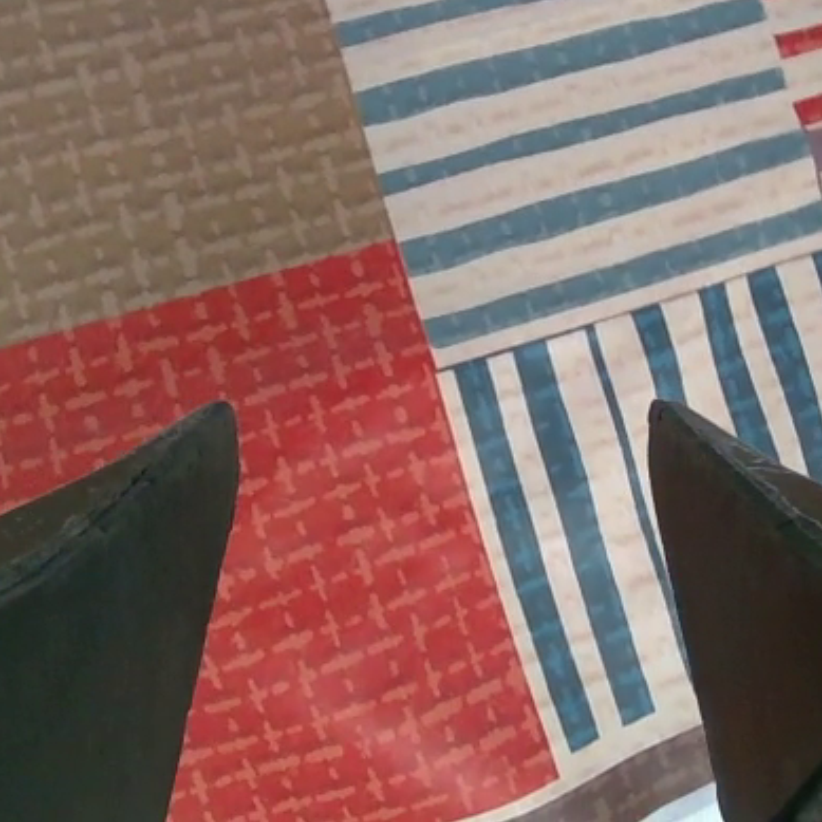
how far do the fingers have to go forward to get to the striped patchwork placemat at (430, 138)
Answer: 14.2 cm
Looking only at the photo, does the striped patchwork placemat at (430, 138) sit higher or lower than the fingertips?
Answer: higher
